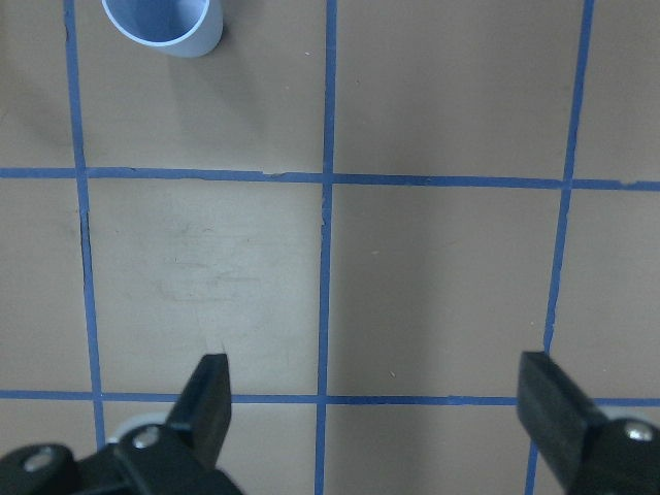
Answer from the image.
In the direction the gripper is pointing, how far off is the cup near (x=155, y=23)? A rough figure will do. Spell it out.
Answer: two hundred ninety-eight millimetres
How much left-right adjustment before the fingers are lined up with the cup near (x=155, y=23)? A rough figure will do. Spell it out.
Answer: left one hundred seventy-eight millimetres
by how far is the cup near (x=155, y=23) above or below the gripper axis in the wrist cam image
A rough figure will do. Spell it out.
Answer: up one hundred seventy-five millimetres
